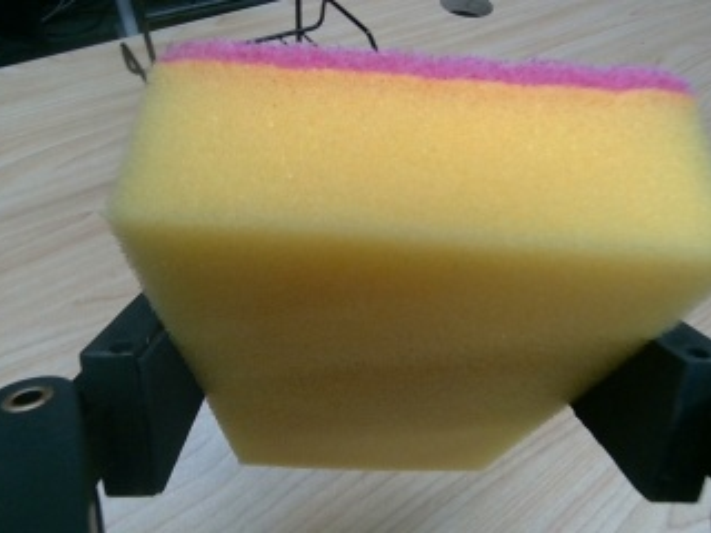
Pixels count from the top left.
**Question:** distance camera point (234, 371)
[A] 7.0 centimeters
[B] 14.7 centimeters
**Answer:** [A] 7.0 centimeters

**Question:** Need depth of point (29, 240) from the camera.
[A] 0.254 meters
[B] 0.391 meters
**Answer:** [A] 0.254 meters

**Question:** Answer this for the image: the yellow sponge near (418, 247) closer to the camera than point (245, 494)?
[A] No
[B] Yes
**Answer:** [B] Yes

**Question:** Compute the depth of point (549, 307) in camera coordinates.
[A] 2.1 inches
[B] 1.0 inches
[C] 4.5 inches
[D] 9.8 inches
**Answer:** [A] 2.1 inches

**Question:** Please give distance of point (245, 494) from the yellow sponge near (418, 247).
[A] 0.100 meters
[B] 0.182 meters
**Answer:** [B] 0.182 meters

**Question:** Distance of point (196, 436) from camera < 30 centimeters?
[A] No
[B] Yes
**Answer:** [B] Yes

